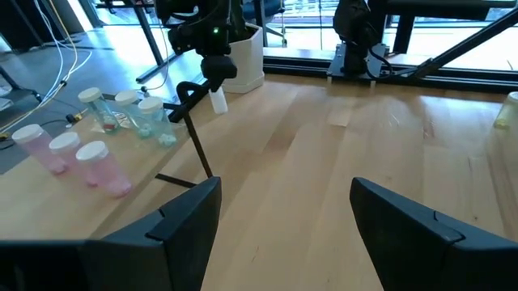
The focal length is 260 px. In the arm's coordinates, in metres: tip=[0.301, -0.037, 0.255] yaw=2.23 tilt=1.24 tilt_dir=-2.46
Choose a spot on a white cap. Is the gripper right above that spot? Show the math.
White cap: pixel (65, 142)
Where the gripper would land: below the image
Offset right in the image ≈ -0.214 m
Offset up in the image ≈ 0.134 m
Image right, in the arm's axes = (cos(yaw), sin(yaw)) = (cos(2.23), sin(2.23)) = (-0.612, 0.790)
Image up, in the arm's axes = (-sin(yaw), cos(yaw)) = (-0.790, -0.612)
Move = offset right × image right + offset up × image up = -0.214 × (-0.612, 0.790) + 0.134 × (-0.790, -0.612) = (0.025, -0.251) m
Goal = tip + move = (0.301, -0.037) + (0.025, -0.251) = (0.326, -0.288) m
Length of the move = √(0.025² + (-0.251)²) = 0.252 m
Lined up (within 0.02 m)? 0.252 ≥ 0.02, so no
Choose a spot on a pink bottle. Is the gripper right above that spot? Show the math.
Pink bottle: pixel (31, 137)
Where the gripper would land: below the image
Offset right in the image ≈ -0.272 m
Offset up in the image ≈ 0.156 m
Image right, in the arm's axes = (cos(yaw), sin(yaw)) = (cos(2.23), sin(2.23)) = (-0.612, 0.790)
Image up, in the arm's axes = (-sin(yaw), cos(yaw)) = (-0.790, -0.612)
Move = offset right × image right + offset up × image up = -0.272 × (-0.612, 0.790) + 0.156 × (-0.790, -0.612) = (0.043, -0.310) m
Goal = tip + move = (0.301, -0.037) + (0.043, -0.310) = (0.344, -0.347) m
Length of the move = √(0.043² + (-0.310)²) = 0.313 m
Lined up (within 0.02 m)? 0.313 ≥ 0.02, so no
